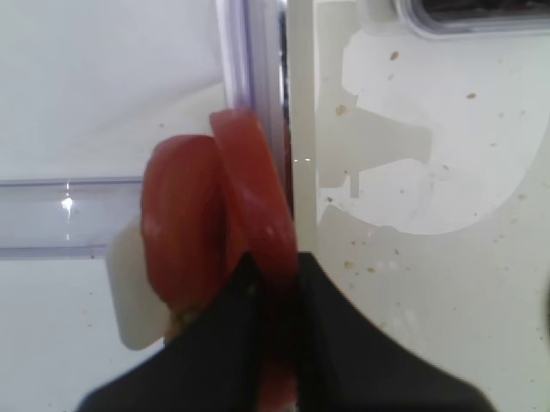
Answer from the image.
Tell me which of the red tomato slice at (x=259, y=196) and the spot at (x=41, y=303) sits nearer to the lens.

The red tomato slice at (x=259, y=196) sits closer.

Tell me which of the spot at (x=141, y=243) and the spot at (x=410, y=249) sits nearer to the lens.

The spot at (x=141, y=243) sits closer.

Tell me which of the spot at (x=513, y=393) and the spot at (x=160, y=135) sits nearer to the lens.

The spot at (x=160, y=135) sits closer.

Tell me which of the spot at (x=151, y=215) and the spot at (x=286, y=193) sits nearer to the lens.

The spot at (x=151, y=215) sits closer.

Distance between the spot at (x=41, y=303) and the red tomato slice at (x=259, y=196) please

Roughly 5.7 inches in a straight line.

